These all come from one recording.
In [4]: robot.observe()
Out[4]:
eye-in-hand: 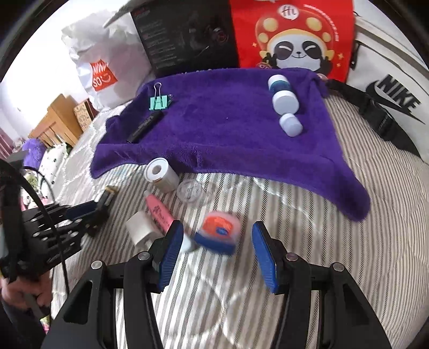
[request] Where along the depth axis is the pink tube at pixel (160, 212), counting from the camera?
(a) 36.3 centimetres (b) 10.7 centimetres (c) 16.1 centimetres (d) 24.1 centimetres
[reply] c
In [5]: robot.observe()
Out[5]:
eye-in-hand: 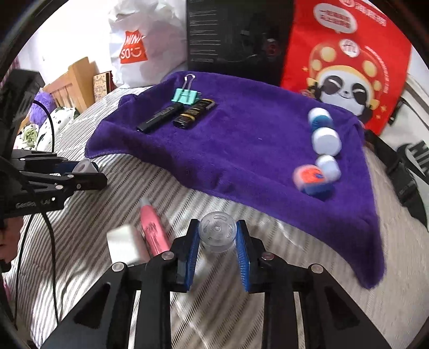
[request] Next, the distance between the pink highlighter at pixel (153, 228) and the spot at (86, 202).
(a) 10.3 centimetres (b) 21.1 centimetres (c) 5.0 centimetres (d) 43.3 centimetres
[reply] a
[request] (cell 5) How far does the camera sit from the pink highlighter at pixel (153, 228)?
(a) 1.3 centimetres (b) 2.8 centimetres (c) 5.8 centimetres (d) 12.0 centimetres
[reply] d
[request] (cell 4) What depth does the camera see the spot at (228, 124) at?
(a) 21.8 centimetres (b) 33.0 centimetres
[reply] a
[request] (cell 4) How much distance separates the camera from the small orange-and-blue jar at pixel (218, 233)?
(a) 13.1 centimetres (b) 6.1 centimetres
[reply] a
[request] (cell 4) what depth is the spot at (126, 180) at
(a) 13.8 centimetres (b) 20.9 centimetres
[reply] b
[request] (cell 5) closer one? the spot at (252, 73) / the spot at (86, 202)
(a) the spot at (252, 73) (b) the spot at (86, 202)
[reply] b
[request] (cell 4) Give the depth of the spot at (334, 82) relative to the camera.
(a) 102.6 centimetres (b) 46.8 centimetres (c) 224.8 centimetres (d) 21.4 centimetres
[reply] d
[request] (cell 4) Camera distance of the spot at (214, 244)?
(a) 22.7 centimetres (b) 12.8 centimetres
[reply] b
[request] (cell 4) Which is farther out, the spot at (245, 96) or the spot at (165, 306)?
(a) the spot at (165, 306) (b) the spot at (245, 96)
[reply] b
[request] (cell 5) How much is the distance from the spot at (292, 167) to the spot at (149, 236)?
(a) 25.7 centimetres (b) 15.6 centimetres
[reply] b
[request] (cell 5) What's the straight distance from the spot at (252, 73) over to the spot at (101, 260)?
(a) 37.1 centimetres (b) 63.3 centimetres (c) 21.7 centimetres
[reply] a
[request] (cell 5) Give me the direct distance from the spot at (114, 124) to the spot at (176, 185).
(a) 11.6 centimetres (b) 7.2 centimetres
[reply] a
